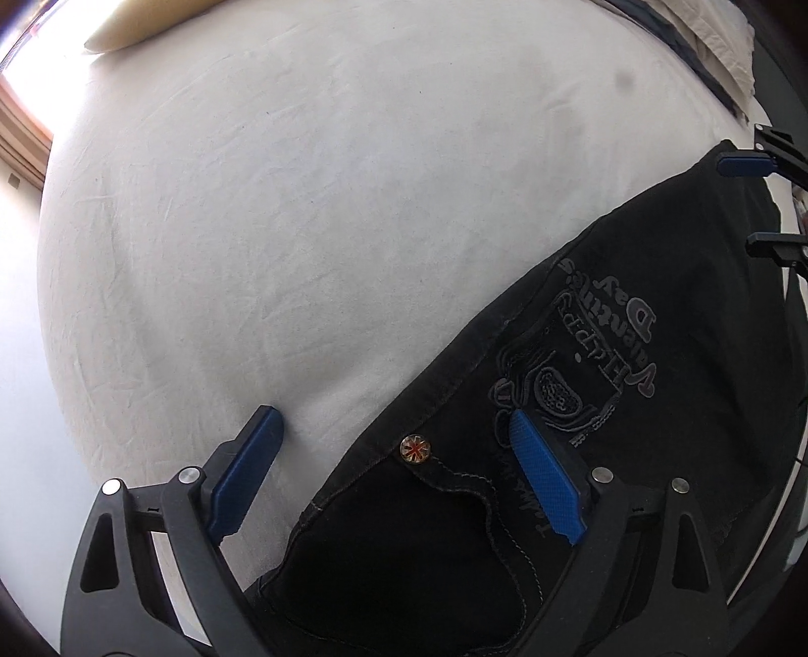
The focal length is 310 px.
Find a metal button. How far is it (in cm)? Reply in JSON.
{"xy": [415, 448], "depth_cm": 11.5}
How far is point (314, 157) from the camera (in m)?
0.149
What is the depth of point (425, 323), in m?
0.130
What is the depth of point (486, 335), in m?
0.126
